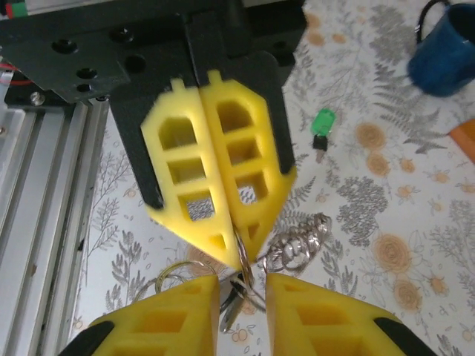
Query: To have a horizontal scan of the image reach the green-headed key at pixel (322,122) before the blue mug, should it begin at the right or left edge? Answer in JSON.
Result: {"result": "left"}
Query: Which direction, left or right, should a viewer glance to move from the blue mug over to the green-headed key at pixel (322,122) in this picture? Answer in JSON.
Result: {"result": "left"}
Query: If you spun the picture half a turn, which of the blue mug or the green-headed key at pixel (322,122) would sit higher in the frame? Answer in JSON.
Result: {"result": "the green-headed key"}
